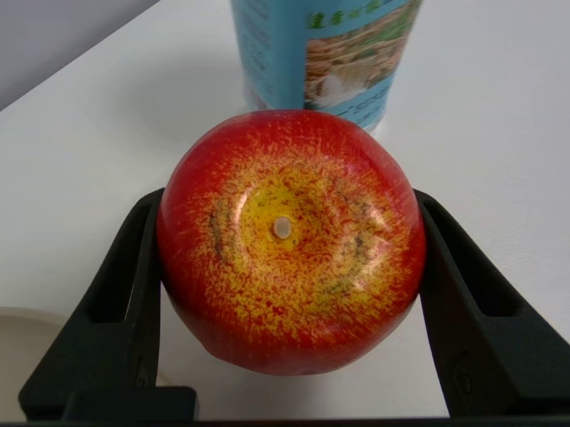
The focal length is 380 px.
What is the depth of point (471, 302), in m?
0.079
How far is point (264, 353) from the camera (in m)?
0.083
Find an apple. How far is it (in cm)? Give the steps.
Pixel: (292, 235)
Edge pixels: (157, 242), (424, 242)
Apparent span = 424 - 157 = 267 px
Actual span ≈ 6.5 cm
Distance from the camera = focal length * actual span / apparent span = 380 * 6.5 / 267 = 9.3 cm
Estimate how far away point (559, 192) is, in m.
0.178
